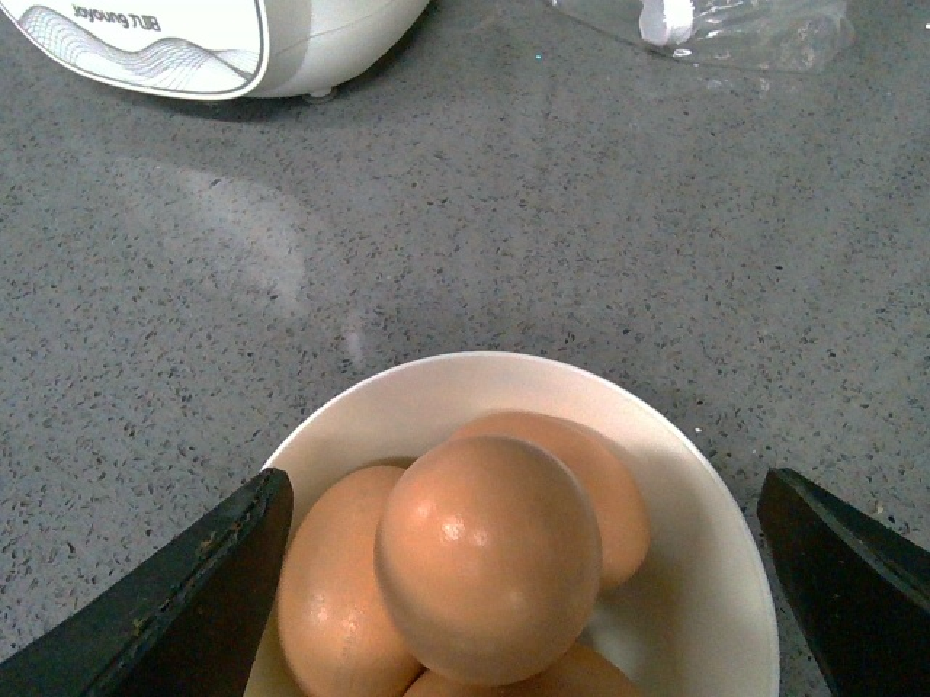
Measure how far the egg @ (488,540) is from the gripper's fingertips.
1.4 centimetres
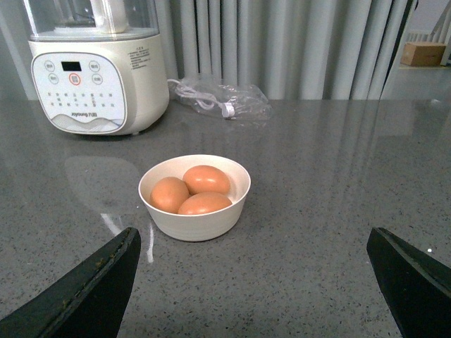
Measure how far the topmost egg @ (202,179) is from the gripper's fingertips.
22.1 centimetres
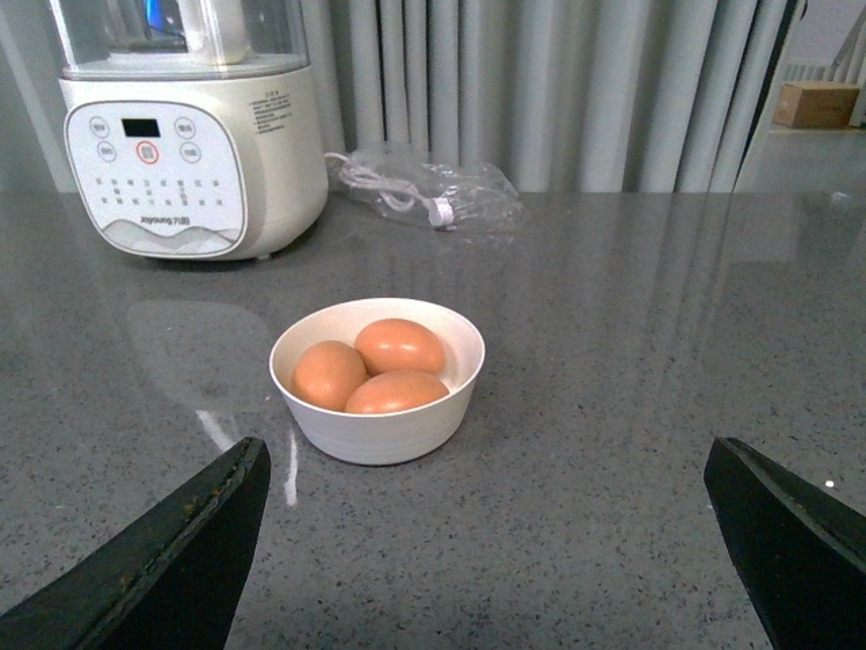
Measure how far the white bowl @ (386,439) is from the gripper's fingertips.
16.7 centimetres
